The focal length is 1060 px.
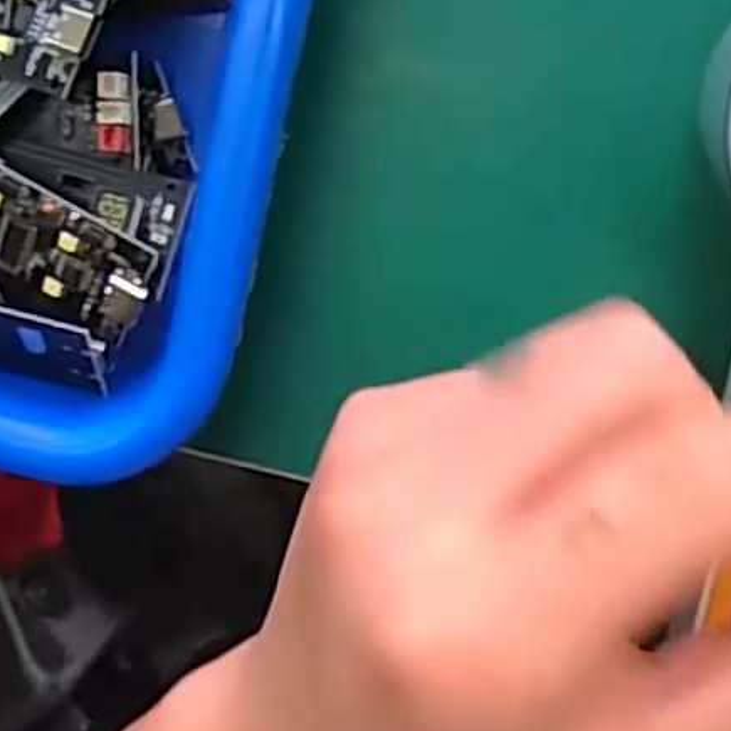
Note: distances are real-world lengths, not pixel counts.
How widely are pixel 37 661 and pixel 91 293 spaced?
0.258ft

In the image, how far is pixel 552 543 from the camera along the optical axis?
0.473 feet

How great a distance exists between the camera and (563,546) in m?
0.14

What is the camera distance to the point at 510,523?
149 mm

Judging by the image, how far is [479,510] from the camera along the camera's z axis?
152 mm

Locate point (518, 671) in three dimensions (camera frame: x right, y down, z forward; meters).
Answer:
(0.021, 0.040, 0.142)

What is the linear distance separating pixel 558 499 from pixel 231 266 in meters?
0.08

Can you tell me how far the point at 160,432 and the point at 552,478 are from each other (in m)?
0.09

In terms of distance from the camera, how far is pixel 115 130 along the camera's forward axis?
203 mm

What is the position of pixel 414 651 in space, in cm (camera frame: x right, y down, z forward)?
(0.7, 3.8, 14.6)

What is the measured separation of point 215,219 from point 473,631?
0.307 ft

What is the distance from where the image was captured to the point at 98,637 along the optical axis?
23.7 cm

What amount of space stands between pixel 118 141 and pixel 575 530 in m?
0.12

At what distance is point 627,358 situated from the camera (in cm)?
15.3

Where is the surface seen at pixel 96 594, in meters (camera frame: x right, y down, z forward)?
(-0.059, 0.050, 0.243)

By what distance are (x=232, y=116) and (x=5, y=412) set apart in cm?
7.4

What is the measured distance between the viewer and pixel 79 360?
0.21m

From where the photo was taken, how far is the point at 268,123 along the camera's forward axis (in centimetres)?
19.7
